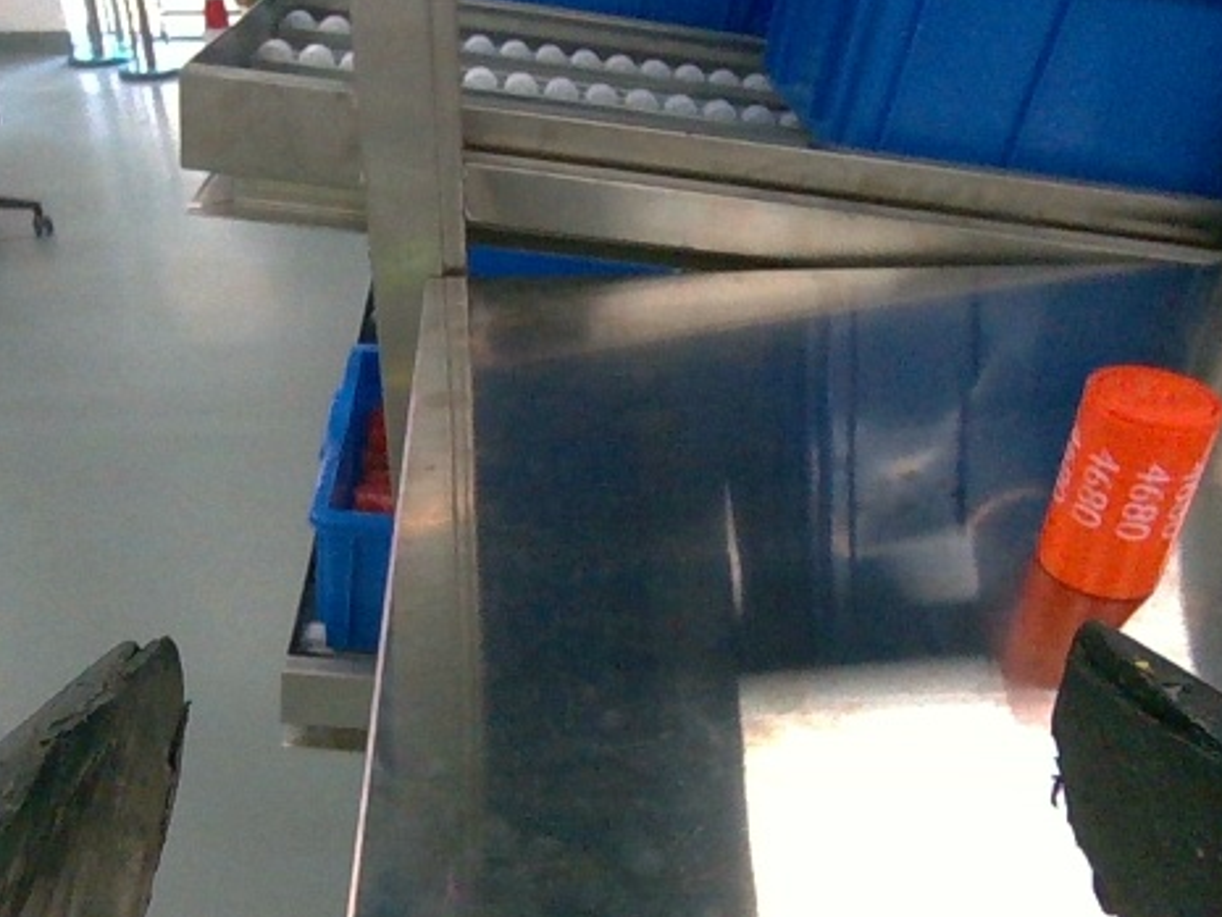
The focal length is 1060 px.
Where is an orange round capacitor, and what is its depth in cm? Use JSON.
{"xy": [1147, 424], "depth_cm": 38.4}
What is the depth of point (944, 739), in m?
0.361
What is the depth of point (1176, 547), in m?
0.452
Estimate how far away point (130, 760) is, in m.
0.089
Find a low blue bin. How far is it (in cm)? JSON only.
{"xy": [936, 43], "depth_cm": 76.4}
